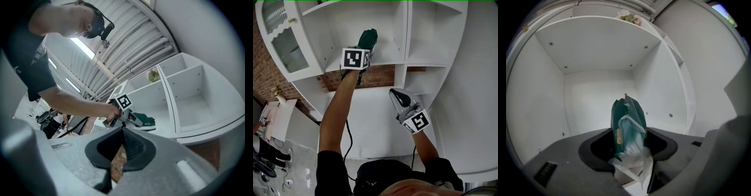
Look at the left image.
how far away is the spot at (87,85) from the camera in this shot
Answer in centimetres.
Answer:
316.6 centimetres
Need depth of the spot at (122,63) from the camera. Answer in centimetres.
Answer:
165.4 centimetres
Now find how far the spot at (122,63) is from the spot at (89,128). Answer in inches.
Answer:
89.1 inches
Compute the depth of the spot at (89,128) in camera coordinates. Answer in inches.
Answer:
60.4 inches
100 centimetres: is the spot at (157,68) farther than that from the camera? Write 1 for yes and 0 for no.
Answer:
0
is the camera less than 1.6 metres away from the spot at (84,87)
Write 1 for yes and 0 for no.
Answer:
0
